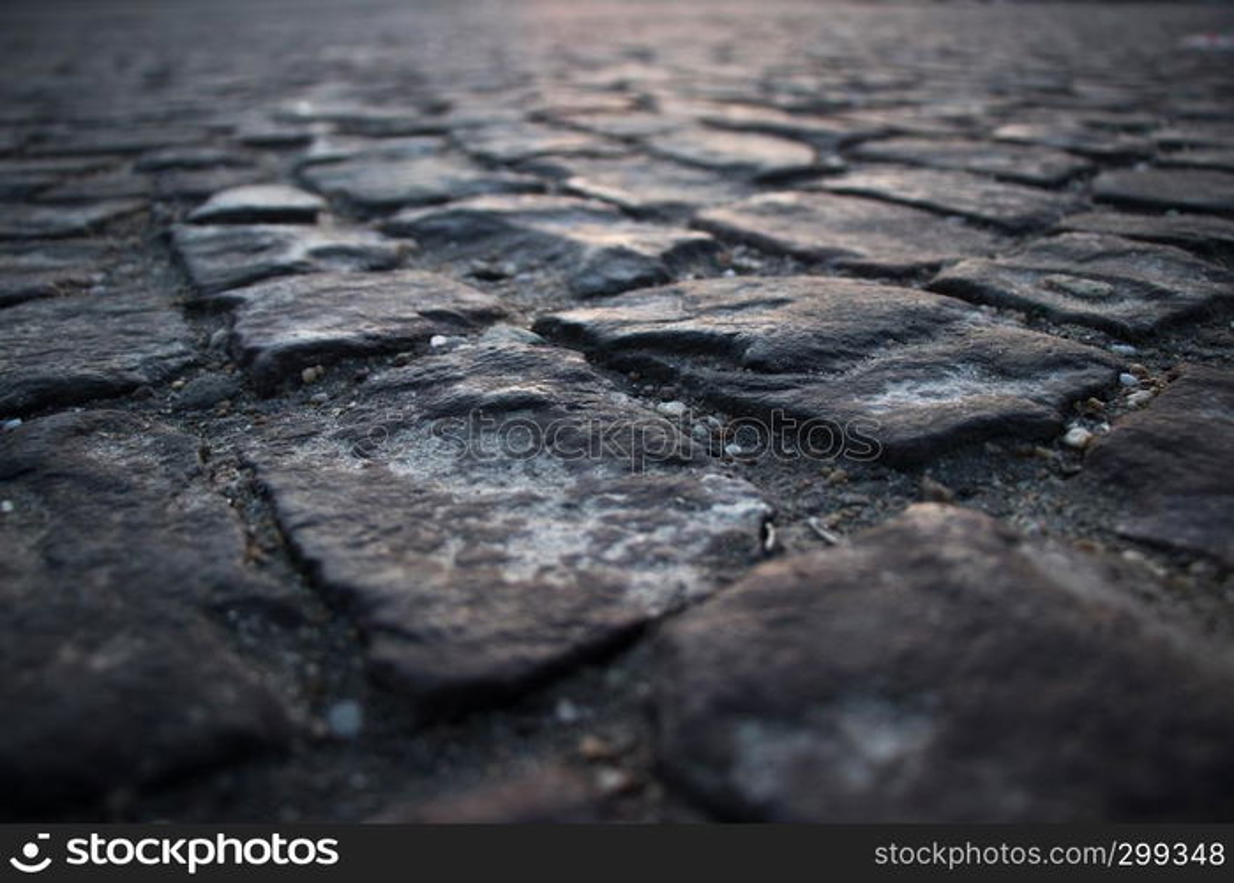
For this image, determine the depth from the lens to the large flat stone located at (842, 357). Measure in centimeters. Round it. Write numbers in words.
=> thirty-six centimetres
